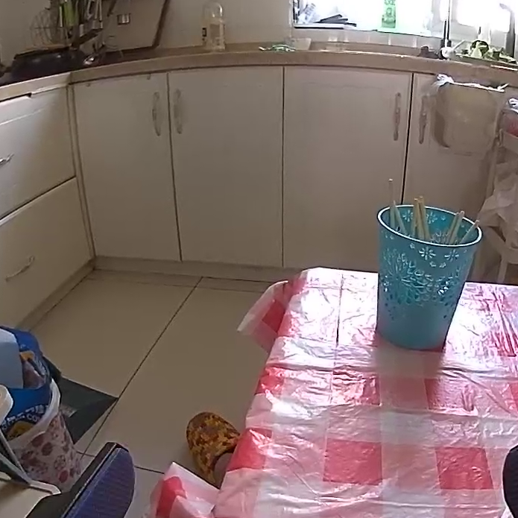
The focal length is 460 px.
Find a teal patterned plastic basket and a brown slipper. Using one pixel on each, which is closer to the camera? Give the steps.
Teal patterned plastic basket: at (420, 276), depth ≈ 52.5 cm
Brown slipper: at (213, 437), depth ≈ 92.6 cm
Comparison: 52.5 < 92.6
Closer to the camera: teal patterned plastic basket
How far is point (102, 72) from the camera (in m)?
1.212
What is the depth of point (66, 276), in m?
1.444
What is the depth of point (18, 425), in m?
0.633
